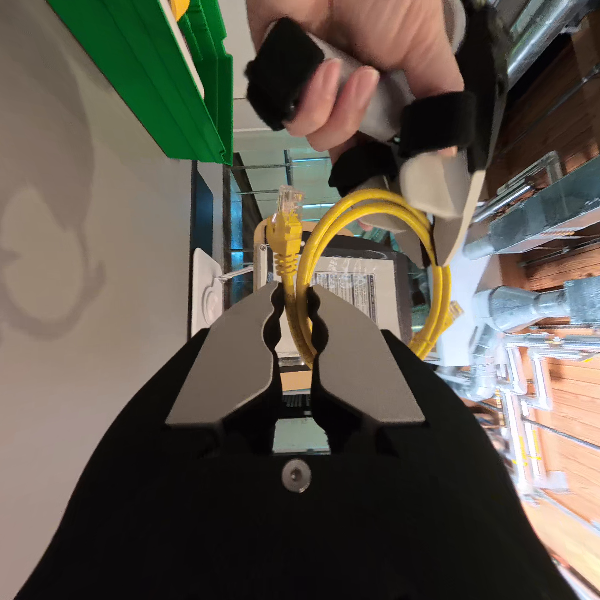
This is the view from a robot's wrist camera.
Input: Give me the range from the camera to the green bin seen at 156,81.
Output: ~11.0 in
Input: At what distance from the camera does the spot at pixel 428,385 appear?
Output: ~2.9 in
Input: Could you estimate how far the spot at pixel 233,34 is from the camera?
Output: ~93.3 in
Input: Distance from camera to the spot at pixel 155,2: does it exceed 4.4 in?
Output: yes
Input: Can you tell me whether the spot at pixel 552,485 or the spot at pixel 490,78 is closer to the camera?
Output: the spot at pixel 490,78
